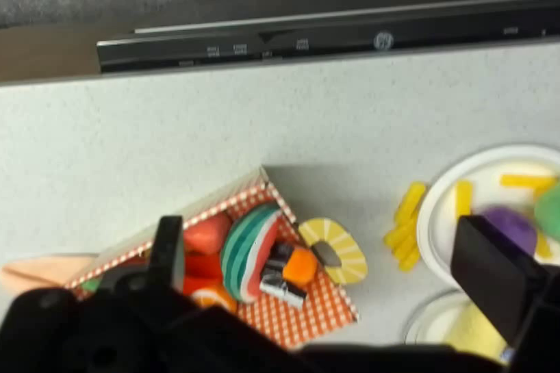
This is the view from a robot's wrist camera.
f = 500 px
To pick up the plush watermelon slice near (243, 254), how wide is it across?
5 cm

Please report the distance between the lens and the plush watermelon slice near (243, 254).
53 cm

